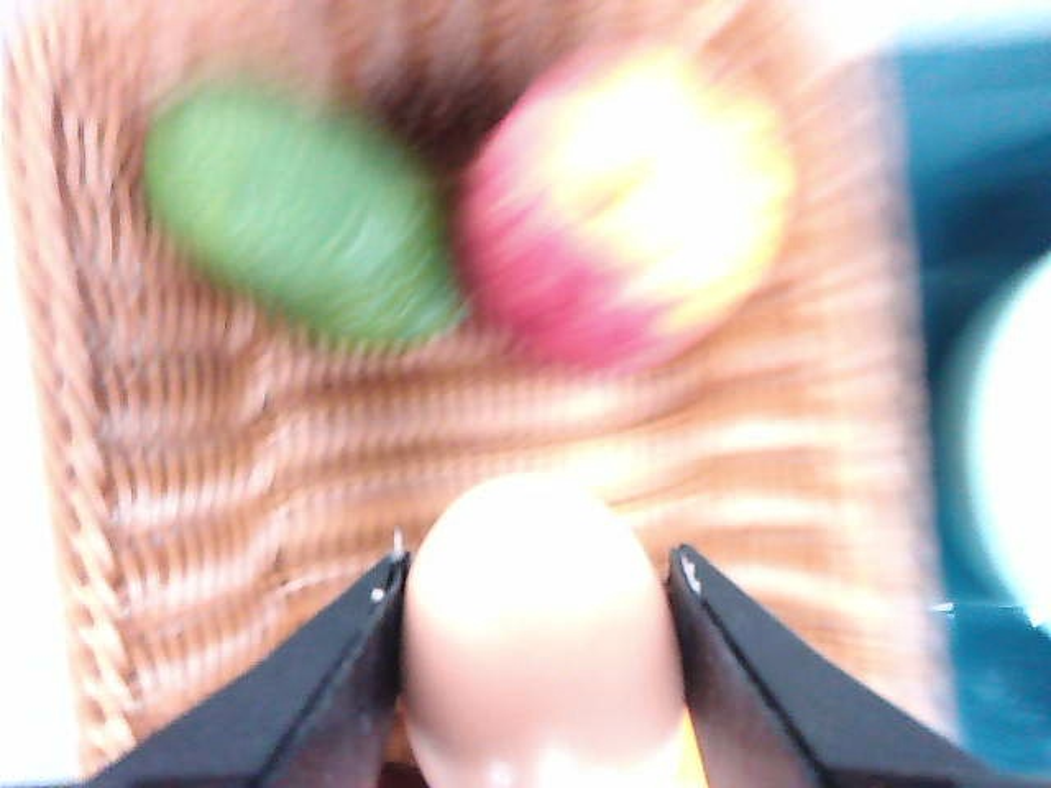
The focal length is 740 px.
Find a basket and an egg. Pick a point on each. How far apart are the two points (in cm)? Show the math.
Basket: at (235, 467), depth ≈ 21.0 cm
Egg: at (542, 668), depth ≈ 10.3 cm
Difference across the image ≈ 8.8 cm
Depth difference = 21.0 - 10.3 = 10.7 cm
Distance = √(difference across the image² + depth difference²) = √(8.8² + 10.7²) = 13.9 cm
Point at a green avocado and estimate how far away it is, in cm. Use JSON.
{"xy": [301, 206], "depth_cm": 17.0}
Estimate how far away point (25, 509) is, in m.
0.221
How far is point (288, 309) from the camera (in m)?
0.185
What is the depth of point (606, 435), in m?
0.231
